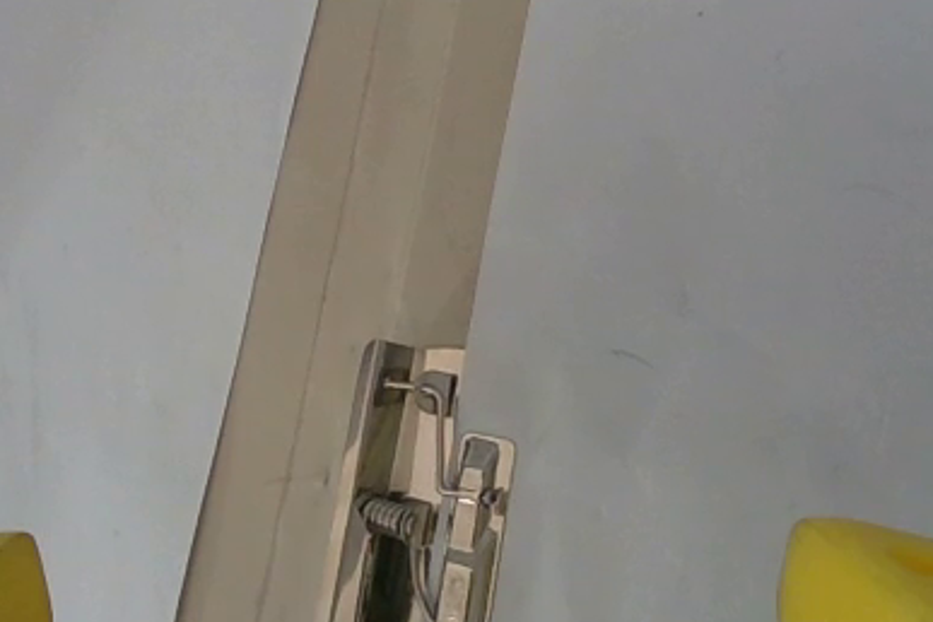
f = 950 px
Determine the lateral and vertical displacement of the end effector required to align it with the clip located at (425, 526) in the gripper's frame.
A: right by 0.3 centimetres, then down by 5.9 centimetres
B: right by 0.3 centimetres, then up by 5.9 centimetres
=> A
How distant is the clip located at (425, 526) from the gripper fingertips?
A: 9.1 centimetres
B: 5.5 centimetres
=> A
